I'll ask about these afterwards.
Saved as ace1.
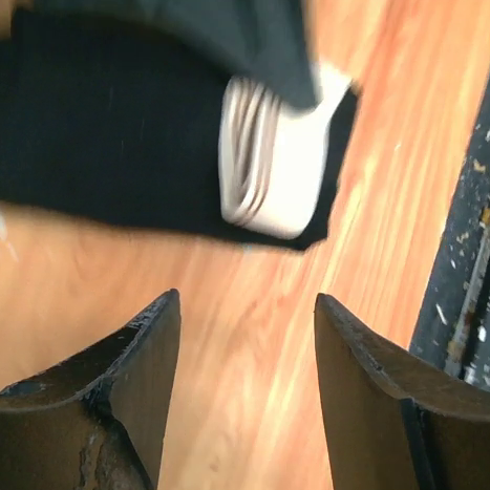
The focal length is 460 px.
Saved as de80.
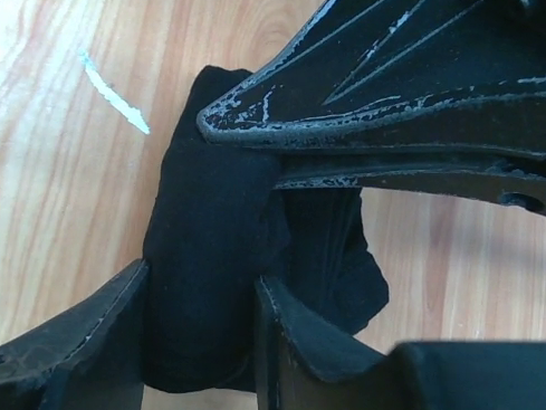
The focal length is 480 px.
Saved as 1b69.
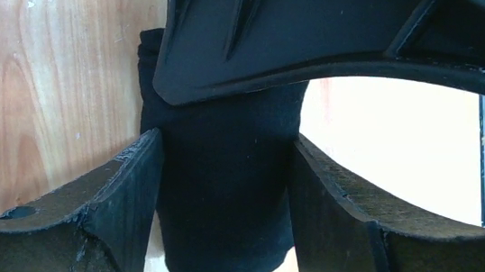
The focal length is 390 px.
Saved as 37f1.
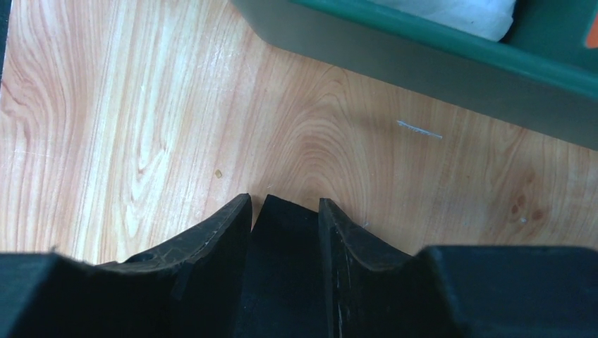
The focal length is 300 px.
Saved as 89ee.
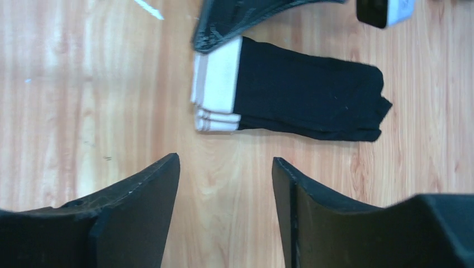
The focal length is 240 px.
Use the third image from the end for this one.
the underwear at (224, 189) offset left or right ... Right: 1 mm.
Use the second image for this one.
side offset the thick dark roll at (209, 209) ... Right: 3 mm.
